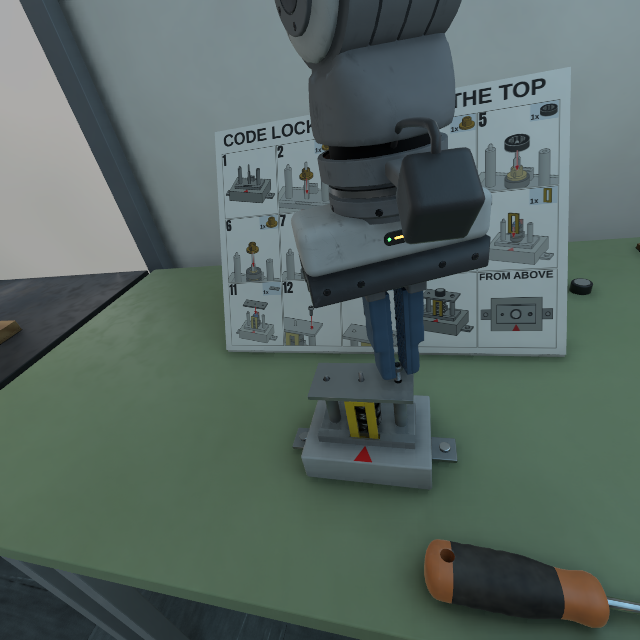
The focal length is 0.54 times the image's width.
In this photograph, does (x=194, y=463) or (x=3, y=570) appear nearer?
(x=194, y=463)

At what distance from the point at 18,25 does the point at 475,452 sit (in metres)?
1.089

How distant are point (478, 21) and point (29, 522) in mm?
880

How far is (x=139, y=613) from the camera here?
69.8 cm

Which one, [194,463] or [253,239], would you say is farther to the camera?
[253,239]

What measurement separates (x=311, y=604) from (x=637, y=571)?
21.5cm

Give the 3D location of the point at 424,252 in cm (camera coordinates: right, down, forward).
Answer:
(6.1, -3.9, 20.8)

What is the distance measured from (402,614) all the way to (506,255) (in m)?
0.349

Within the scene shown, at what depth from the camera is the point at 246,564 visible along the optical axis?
0.277m

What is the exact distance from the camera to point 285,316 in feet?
1.582

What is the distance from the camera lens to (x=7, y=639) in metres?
0.973

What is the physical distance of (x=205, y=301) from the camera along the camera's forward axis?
26.14 inches

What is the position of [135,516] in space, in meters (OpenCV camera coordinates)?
(-0.168, 0.179, 0.327)

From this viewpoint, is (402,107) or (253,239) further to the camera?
(253,239)

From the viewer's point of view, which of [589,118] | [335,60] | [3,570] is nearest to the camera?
[335,60]

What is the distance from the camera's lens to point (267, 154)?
1.546 ft

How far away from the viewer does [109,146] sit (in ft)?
2.544

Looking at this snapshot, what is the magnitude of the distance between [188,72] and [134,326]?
50.6 cm

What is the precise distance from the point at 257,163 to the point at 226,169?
0.153ft

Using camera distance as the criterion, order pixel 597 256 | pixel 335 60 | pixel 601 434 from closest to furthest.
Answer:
1. pixel 335 60
2. pixel 601 434
3. pixel 597 256

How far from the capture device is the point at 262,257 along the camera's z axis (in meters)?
0.485

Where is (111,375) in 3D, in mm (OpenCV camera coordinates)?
(-301, 80, 519)

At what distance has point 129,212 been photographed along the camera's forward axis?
857 millimetres
